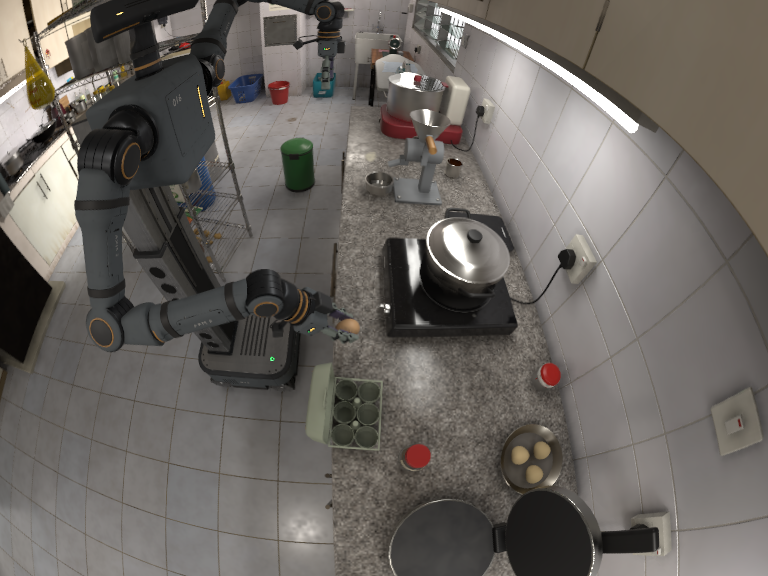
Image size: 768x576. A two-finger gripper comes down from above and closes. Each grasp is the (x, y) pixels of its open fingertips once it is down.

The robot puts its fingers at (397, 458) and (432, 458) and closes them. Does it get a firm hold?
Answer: Yes

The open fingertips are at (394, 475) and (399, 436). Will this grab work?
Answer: No

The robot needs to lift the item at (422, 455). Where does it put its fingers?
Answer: [[409, 441], [420, 471]]

